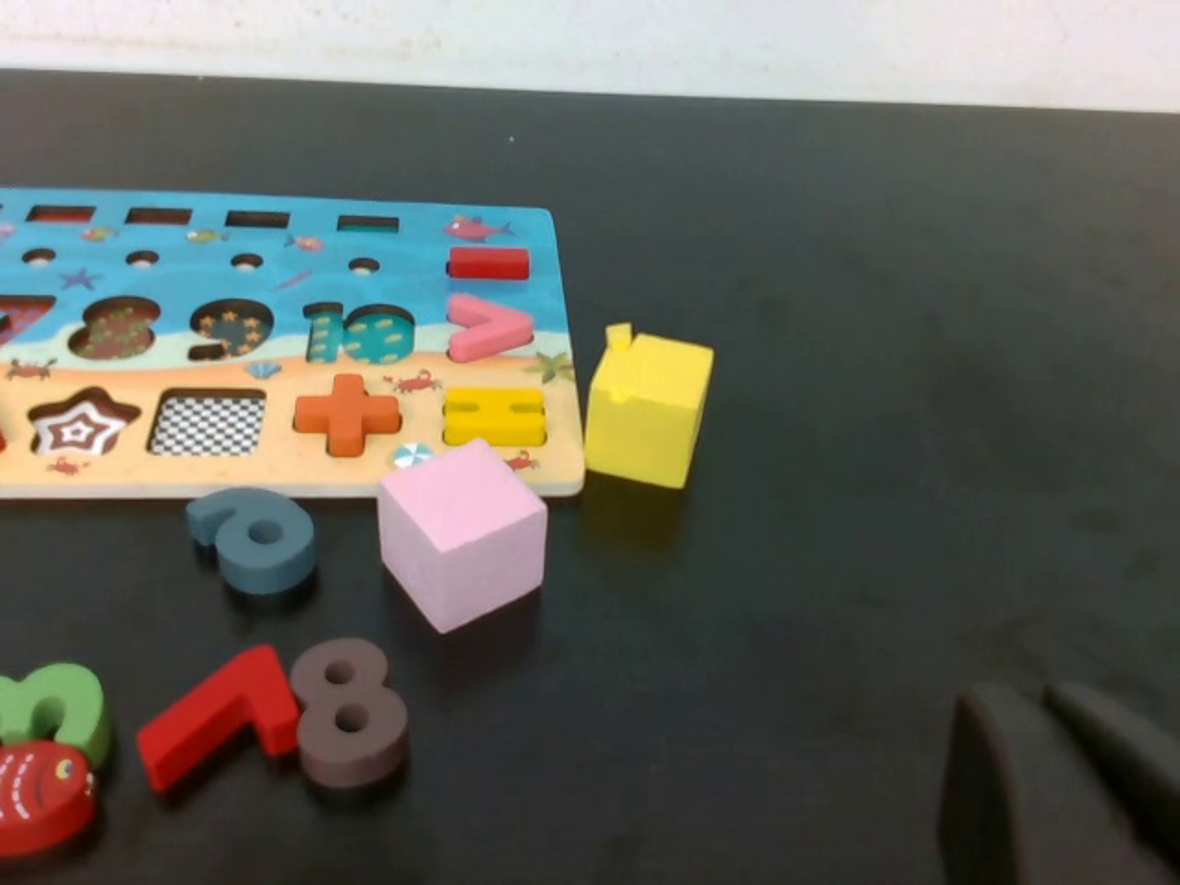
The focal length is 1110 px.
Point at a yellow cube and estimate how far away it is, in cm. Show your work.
Position in the image: (649, 386)
Edge pixels: (628, 478), (661, 338)
Size in pixels = sqrt((661 - 628)^2 + (478 - 338)^2) = 144 px
Actual size: about 4.4 cm
Distance = focal length * actual size / size in pixels = 1110 * 4.4 / 144 = 33.9 cm
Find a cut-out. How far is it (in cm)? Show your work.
Position in the image: (198, 423)
Edge pixels: (155, 423), (260, 423)
Size in pixels = 260 - 155 = 105 px
Actual size: about 3.0 cm
Distance = focal length * actual size / size in pixels = 1110 * 3.0 / 105 = 31.7 cm
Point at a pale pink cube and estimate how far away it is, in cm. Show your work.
Position in the image: (461, 520)
Edge pixels: (429, 462), (500, 606)
Size in pixels = sqrt((500 - 429)^2 + (606 - 462)^2) = 161 px
Actual size: about 4.1 cm
Distance = focal length * actual size / size in pixels = 1110 * 4.1 / 161 = 28.3 cm
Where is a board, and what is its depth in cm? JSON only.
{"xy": [174, 323], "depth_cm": 37.0}
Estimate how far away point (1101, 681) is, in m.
0.288
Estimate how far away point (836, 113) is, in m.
0.551
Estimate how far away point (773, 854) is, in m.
0.240
